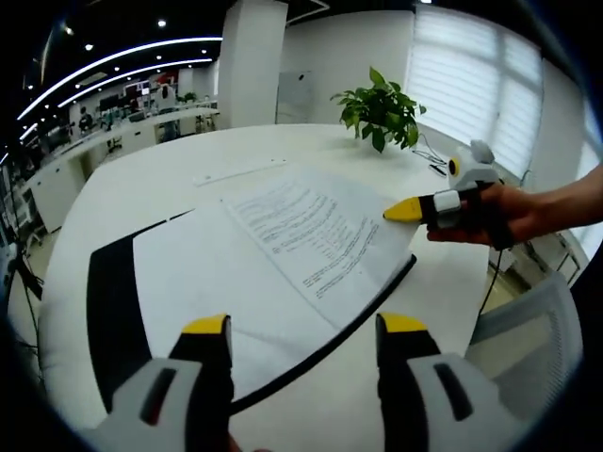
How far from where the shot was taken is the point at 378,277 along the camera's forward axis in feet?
0.798

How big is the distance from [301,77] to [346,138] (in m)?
2.614

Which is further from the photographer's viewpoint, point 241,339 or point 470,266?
point 470,266

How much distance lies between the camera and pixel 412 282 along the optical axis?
254 millimetres

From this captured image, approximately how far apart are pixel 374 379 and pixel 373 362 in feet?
0.070

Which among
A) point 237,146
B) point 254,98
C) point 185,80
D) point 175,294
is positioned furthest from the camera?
point 185,80

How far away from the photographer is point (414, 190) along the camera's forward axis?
0.526 metres

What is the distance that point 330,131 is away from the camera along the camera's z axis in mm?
1088

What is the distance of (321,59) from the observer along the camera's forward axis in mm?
2283

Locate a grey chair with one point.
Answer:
(528,325)

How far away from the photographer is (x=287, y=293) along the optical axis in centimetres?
21.8

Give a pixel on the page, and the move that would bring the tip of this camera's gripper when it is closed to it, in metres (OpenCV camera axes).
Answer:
(311, 231), offset (0.008, -0.051, 0.192)

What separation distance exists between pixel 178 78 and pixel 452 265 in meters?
7.956

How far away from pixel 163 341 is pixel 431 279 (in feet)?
1.226

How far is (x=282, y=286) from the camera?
0.734ft

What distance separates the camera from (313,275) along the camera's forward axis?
0.241 meters

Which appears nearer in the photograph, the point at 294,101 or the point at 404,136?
the point at 404,136

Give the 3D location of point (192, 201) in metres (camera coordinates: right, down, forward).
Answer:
(-0.226, -0.051, 0.358)

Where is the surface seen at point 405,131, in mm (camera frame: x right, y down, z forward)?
(460, -428, 740)
